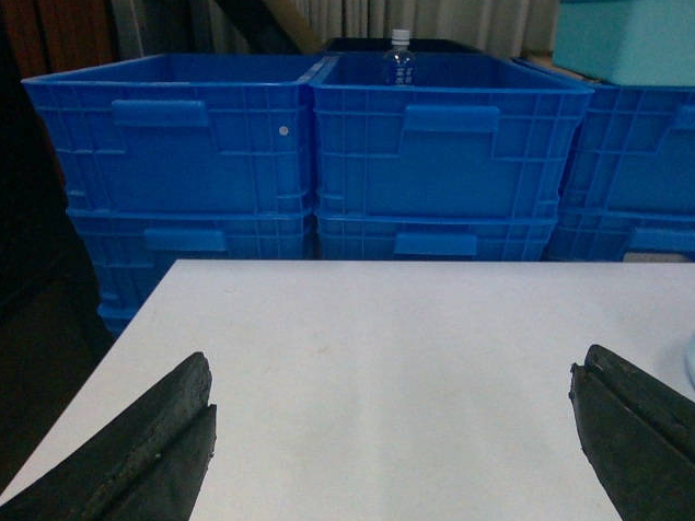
**Question:** Checking: how far is the surface at column 343, row 322 from my camera right now?
**Answer:** About 0.465 m.

**Question:** Tell me by how much the surface at column 187, row 161 is farther from the camera than the surface at column 394, row 456.
**Answer:** About 0.204 m.

**Question:** please estimate depth for the surface at column 48, row 103
**Answer:** About 0.500 m.

**Question:** distance camera the surface at column 135, row 117
**Answer:** About 0.494 m.

**Question:** What is the depth value of the surface at column 169, row 299?
**Answer:** About 0.500 m.

**Question:** Estimate the true distance between the surface at column 343, row 322 and the surface at column 48, row 103.
**Answer:** About 0.405 m.

**Question:** Can you tell how far the surface at column 426, row 116 is from the camera?
**Answer:** About 0.486 m.

